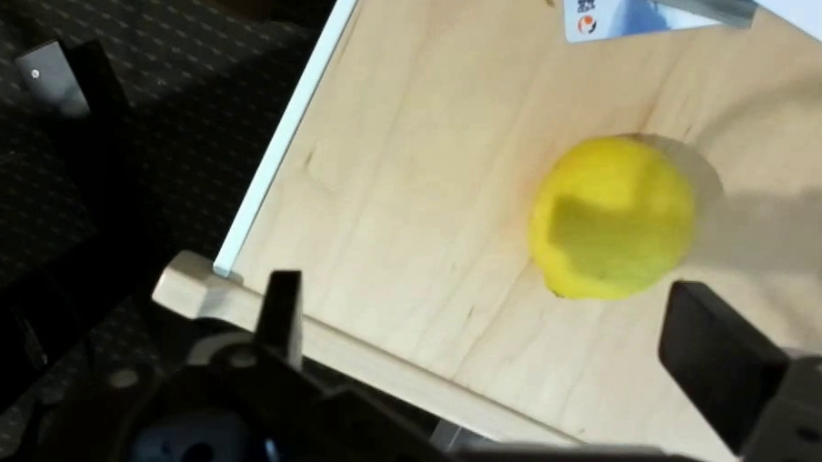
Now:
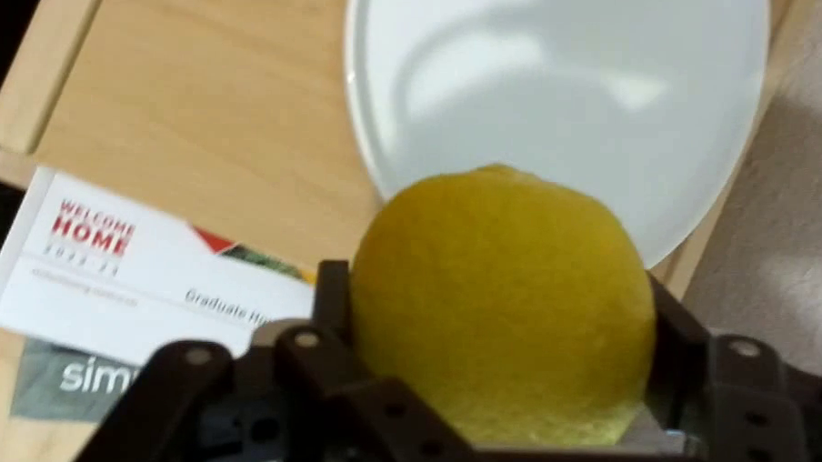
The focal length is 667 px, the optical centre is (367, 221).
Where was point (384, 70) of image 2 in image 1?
out of view
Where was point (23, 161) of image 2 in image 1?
out of view
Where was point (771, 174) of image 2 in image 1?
out of view
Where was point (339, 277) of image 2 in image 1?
on the gripper
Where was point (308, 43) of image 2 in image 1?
out of view
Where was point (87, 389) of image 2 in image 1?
out of view
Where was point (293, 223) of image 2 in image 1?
out of view
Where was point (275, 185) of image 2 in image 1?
out of view
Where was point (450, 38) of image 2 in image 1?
out of view
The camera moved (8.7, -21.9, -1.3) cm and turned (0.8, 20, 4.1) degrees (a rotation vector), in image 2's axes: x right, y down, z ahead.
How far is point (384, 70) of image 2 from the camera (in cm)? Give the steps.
Match in image 1: out of view, so can't triangulate
Depth ≈ 32.1 cm
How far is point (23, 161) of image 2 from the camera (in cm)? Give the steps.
Match in image 1: out of view, so can't triangulate
Depth ≈ 32.3 cm
